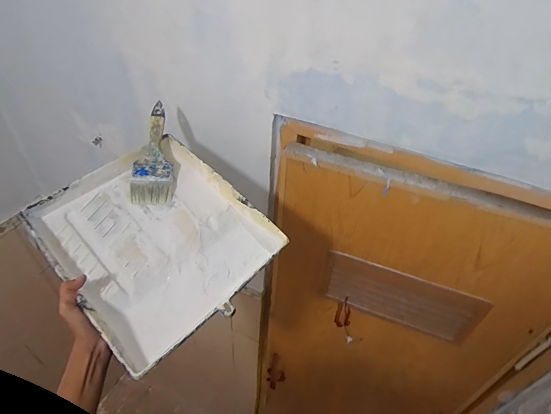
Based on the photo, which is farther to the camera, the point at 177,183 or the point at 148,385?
the point at 148,385

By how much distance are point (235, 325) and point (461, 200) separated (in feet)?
5.848

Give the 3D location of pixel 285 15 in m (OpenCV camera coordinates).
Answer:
(0.015, -0.310, 0.567)

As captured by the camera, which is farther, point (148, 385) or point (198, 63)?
point (148, 385)

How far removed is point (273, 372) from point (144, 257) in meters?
1.080

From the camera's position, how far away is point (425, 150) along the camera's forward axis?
593 mm

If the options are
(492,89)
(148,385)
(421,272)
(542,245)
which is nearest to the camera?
(492,89)

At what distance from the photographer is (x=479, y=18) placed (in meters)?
0.456

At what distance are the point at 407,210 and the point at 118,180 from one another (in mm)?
546

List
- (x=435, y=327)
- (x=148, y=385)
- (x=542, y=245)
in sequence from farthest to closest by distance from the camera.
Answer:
1. (x=148, y=385)
2. (x=435, y=327)
3. (x=542, y=245)

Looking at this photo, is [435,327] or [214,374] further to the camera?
[214,374]

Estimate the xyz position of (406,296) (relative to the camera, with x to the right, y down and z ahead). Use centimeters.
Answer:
(31.2, 21.3, 83.5)

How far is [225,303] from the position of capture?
0.514m

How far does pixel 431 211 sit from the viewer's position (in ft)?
2.124

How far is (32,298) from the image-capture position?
1393 mm

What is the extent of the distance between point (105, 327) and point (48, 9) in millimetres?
704

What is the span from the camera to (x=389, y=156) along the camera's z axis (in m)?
0.646

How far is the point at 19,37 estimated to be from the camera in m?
0.795

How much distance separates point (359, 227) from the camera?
2.434 feet

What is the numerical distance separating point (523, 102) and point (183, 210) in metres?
0.557

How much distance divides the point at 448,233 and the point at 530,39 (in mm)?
339

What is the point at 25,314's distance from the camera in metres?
1.390

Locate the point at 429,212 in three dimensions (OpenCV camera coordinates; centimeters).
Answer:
(28.6, 1.0, 65.0)
